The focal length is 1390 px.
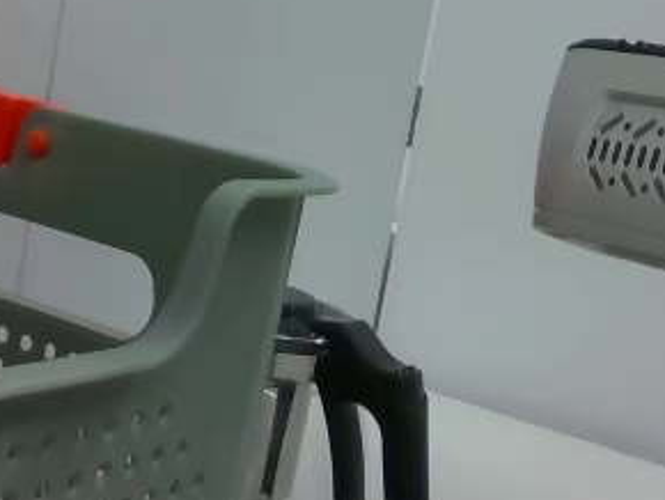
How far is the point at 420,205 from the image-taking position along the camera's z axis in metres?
0.984

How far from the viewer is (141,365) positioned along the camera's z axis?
28.9 centimetres

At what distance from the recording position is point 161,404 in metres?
0.314

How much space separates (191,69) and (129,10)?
67mm

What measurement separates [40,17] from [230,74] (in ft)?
0.537

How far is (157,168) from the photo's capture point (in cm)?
41.1

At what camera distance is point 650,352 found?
0.921m

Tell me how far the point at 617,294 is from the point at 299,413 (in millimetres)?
411

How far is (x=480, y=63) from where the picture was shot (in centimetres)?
96.2

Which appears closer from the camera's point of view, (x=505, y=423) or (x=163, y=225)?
(x=163, y=225)

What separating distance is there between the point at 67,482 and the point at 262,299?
0.073m

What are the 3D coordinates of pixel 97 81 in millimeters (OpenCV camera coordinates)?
(-114, -82, 670)

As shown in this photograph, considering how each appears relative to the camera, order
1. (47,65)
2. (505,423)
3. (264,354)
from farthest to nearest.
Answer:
(505,423)
(47,65)
(264,354)

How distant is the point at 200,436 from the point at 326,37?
0.549 metres

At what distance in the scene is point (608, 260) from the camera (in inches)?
36.62

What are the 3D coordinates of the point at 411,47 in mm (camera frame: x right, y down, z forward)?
(55, -140, 956)

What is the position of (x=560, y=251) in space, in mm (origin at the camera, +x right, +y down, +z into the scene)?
(153, 1, 944)

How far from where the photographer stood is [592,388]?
93.8cm

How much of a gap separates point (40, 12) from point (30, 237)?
10.9 cm

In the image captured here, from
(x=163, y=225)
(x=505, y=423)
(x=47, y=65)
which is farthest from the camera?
(x=505, y=423)

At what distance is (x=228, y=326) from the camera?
0.330m
